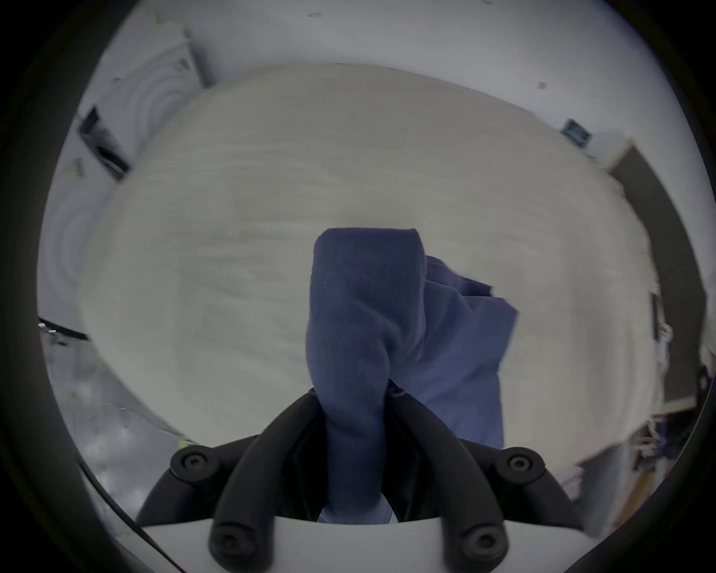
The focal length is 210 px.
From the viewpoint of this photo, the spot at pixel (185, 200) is 0.255 meters away.
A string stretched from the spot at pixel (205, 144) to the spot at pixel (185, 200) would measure 0.172 meters.
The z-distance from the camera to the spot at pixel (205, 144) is 0.303 meters.
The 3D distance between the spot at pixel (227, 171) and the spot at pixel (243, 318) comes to 0.251 meters.
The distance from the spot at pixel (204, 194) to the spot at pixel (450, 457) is 0.398 meters.
